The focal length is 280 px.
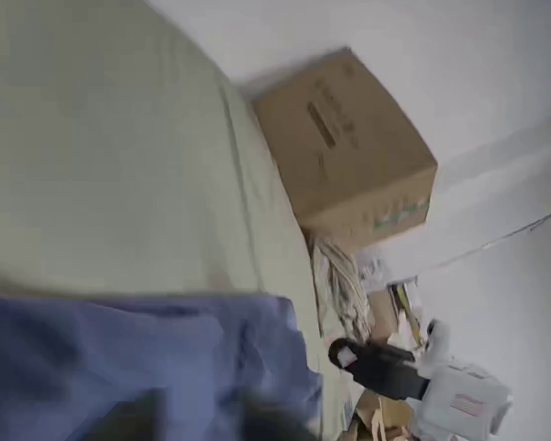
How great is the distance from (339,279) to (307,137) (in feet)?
1.611

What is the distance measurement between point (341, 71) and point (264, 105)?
0.344 meters

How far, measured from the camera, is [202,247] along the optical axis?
0.996 feet

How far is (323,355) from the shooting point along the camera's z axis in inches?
23.28

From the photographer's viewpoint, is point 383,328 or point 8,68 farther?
point 383,328

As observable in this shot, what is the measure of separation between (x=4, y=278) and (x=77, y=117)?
0.553ft

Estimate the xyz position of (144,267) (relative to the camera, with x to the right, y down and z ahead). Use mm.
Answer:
(-105, 37, 206)

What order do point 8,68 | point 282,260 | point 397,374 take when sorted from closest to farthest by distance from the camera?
1. point 8,68
2. point 397,374
3. point 282,260

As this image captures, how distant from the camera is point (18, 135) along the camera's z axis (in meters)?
0.137

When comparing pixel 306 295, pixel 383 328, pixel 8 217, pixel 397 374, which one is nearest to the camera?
pixel 8 217

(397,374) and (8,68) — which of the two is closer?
(8,68)

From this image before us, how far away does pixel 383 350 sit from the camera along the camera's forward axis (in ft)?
0.952

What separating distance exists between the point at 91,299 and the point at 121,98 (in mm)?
249

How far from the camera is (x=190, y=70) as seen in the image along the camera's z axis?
0.592 metres

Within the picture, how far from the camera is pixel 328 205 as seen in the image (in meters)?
0.877

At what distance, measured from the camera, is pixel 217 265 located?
0.317 metres

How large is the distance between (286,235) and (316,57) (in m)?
0.819

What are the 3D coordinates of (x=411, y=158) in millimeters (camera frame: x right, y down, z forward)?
(425, -203, 817)

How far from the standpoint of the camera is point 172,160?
324 millimetres

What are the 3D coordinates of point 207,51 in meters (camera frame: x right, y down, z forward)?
(-0.195, -0.611, 0.876)

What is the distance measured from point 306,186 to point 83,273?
0.818m

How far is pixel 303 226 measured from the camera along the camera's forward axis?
91.5cm

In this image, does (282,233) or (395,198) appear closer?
(282,233)
